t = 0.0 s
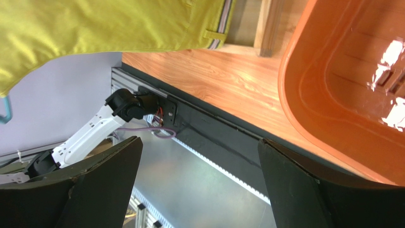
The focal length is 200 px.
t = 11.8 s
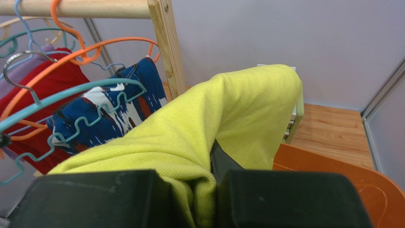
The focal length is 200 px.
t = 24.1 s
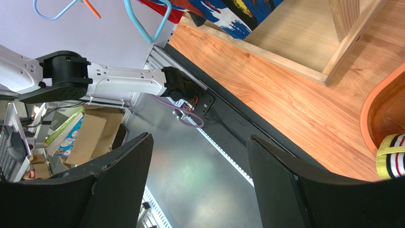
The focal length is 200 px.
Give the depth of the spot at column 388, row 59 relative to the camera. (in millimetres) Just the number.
400
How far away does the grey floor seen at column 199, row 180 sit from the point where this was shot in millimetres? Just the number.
658
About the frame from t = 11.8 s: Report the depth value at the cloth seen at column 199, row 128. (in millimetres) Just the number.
94
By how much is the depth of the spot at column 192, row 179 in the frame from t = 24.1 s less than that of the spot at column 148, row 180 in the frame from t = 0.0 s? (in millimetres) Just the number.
128
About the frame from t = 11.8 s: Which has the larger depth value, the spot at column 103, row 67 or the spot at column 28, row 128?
spot at column 103, row 67
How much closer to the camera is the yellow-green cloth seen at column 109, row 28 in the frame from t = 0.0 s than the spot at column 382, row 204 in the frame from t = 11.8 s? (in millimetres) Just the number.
246
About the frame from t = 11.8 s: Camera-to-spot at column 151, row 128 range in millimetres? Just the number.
89
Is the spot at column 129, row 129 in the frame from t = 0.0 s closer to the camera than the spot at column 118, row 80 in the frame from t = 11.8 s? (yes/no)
No.
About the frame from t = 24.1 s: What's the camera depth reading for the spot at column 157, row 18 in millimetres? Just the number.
804
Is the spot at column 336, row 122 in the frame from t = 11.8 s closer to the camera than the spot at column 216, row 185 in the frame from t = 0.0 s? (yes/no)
No.
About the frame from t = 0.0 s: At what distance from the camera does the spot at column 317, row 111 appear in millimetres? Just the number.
273
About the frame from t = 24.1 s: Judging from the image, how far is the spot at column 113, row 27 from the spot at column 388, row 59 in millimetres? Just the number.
785
